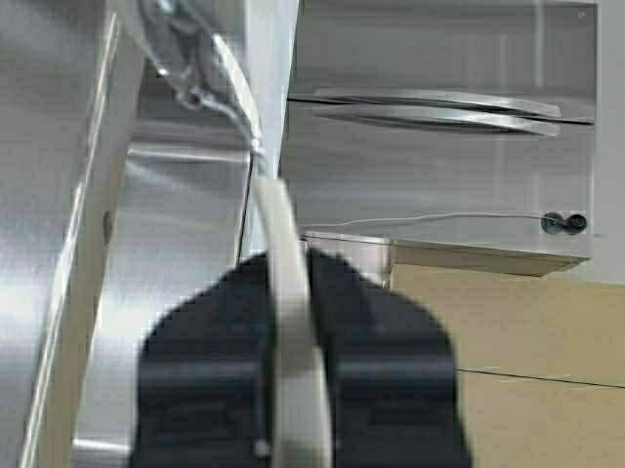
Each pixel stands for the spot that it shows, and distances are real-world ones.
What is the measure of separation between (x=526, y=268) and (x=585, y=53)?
1.656ft

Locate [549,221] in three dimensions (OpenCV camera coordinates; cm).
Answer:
(50.7, -7.0, 139.9)

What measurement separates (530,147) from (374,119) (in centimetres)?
35.6

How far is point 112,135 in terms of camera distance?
33.6 centimetres

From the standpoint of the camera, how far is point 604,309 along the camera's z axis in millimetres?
1489

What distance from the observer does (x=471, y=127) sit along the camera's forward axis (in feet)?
4.825

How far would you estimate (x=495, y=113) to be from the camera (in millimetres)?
1463

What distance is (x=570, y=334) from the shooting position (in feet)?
4.860

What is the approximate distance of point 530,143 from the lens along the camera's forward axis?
144.1 centimetres

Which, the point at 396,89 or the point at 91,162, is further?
the point at 396,89

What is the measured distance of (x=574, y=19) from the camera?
4.885 ft

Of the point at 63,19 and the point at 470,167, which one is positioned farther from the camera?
the point at 470,167

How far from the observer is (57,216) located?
323 mm

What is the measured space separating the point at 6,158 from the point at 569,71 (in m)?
1.392

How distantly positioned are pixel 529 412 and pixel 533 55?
2.667ft

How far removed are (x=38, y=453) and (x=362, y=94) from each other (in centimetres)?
132.7

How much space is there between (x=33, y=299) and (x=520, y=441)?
132.9 centimetres

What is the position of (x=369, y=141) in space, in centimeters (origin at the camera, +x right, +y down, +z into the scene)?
(12.9, -26.0, 150.0)

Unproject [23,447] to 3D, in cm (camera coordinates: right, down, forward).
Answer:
(-13.3, 8.9, 29.8)

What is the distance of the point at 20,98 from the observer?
339 millimetres
